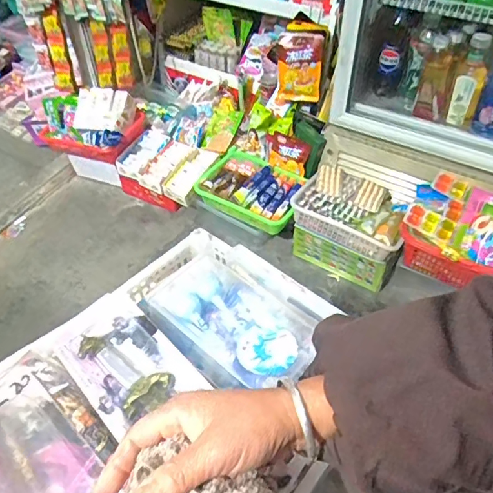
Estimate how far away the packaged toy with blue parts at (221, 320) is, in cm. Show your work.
Edges: (150, 267), (305, 370)
Actual span ≈ 19.6 cm
Apparent span = √((305 − 150)² + (370 − 267)²) = 186 px
Focal length ≈ 470 px
Distance from the camera = focal length × actual span / apparent span = 470 × 19.6 / 186 = 49.5 cm
